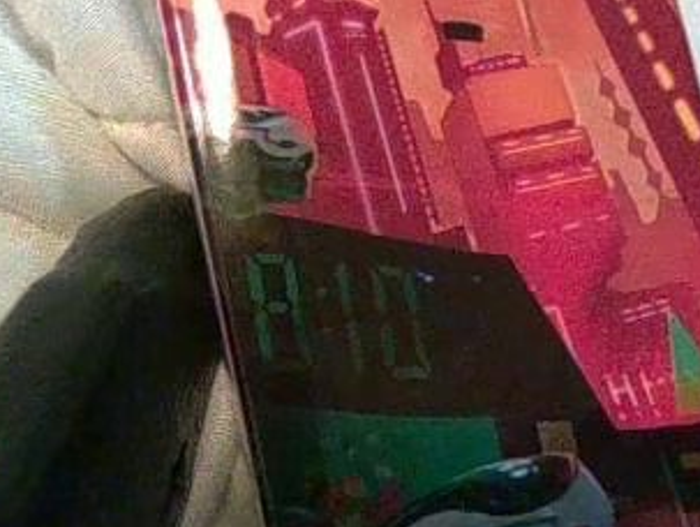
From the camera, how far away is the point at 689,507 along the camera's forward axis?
0.303 ft

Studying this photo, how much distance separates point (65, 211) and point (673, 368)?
2.54 inches

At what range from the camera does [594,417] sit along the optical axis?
9.2 centimetres

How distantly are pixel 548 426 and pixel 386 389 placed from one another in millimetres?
16

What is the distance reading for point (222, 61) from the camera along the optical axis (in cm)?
9.0

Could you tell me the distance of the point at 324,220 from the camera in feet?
0.298

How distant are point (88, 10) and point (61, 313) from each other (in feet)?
0.130

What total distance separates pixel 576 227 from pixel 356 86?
0.086 feet

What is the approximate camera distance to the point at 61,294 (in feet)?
0.259

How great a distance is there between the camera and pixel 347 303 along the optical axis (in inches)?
3.57

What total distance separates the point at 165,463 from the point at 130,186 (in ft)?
0.110

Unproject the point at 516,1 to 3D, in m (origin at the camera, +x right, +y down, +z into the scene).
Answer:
(0.017, -0.027, 0.095)

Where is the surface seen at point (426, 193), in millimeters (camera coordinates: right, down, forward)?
(8, -7, 93)

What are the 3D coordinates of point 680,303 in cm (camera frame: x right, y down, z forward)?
(3.4, 0.4, 9.5)

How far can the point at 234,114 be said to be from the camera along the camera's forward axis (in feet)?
0.296

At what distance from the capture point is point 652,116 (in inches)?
3.78

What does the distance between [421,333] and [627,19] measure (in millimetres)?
40

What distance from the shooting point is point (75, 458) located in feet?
0.224
